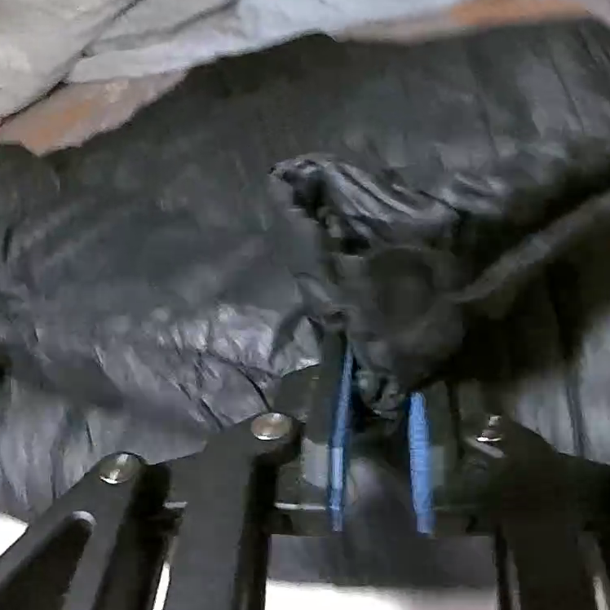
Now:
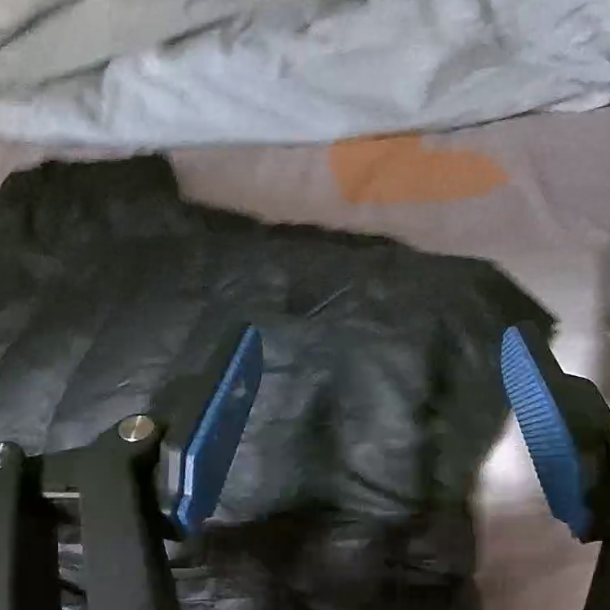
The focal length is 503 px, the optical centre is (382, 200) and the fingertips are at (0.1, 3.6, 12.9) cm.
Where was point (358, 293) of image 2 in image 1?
[512, 46]
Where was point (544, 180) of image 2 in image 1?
out of view
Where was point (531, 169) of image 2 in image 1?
[605, 3]
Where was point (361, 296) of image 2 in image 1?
[514, 46]
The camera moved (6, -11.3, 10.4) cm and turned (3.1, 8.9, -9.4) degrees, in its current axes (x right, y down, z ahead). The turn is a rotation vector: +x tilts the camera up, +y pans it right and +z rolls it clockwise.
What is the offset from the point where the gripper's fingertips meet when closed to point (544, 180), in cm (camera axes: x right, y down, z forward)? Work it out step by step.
Match in image 1: out of view, so can't triangulate
Estimated depth ≈ 35.2 cm
Right of the camera ≈ 11.8 cm
Down from the camera ≈ -1.4 cm
Offset = (right, down, depth) - fingertips = (11.8, -1.4, 35.2) - (0.1, 3.6, 12.9) = (11.7, -5.0, 22.3) cm
Between the fingers? no
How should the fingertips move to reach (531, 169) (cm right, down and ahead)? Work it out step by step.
Match in image 1: (605, 3)
Lens distortion: too large to triangulate
Estimated depth ≈ 36.3 cm
Right of the camera ≈ 11.1 cm
Down from the camera ≈ -2.3 cm
Offset = (right, down, depth) - fingertips = (11.1, -2.3, 36.3) - (0.1, 3.6, 12.9) = (11.0, -5.9, 23.4) cm
Between the fingers? no
